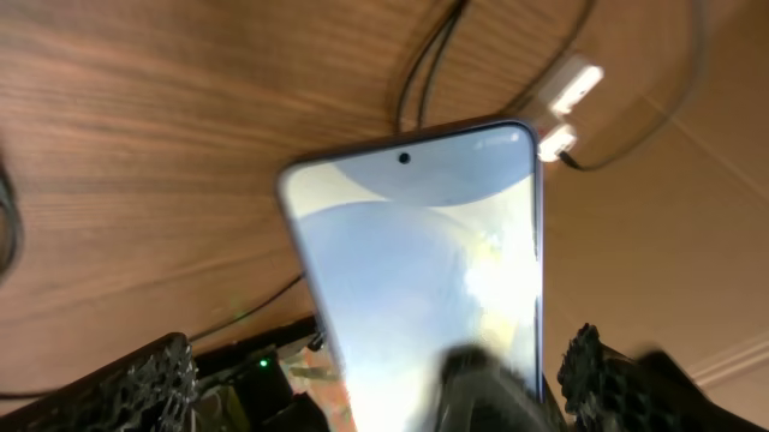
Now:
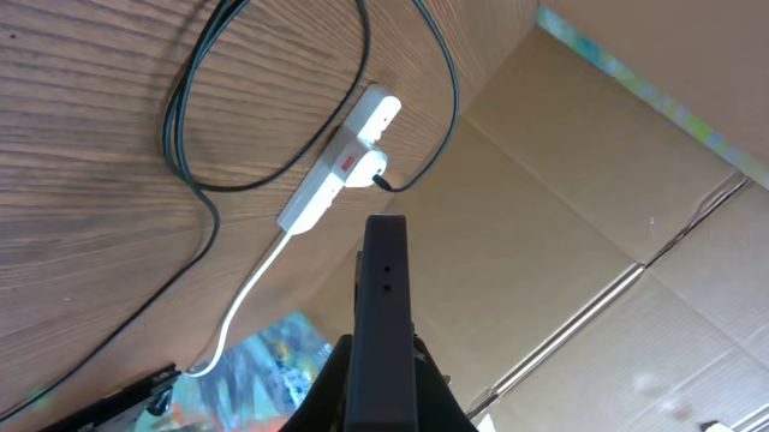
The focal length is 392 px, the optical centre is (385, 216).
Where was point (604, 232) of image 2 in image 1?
out of view
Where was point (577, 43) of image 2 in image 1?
out of view
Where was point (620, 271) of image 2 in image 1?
out of view
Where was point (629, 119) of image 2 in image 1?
out of view
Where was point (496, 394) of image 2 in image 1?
hidden
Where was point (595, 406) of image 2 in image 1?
out of view
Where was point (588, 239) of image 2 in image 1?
out of view
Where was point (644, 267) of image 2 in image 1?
out of view
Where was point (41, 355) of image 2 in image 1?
[252, 284]
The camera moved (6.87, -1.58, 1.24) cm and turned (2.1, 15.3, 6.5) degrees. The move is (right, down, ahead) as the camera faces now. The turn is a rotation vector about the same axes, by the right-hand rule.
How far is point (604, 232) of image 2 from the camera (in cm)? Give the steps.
Same point in image 1: out of view, so can't triangulate
Depth ~ 70.6 cm
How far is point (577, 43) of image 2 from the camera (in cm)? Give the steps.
Same point in image 1: out of view, so can't triangulate
Depth ~ 68.0 cm
